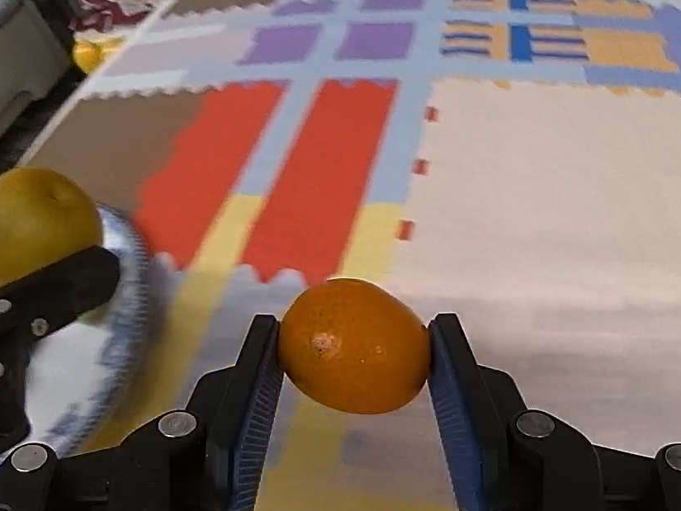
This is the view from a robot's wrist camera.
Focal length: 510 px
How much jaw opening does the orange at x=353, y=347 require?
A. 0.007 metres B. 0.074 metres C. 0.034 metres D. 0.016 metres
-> C
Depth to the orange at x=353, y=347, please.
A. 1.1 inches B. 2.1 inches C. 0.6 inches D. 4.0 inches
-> D
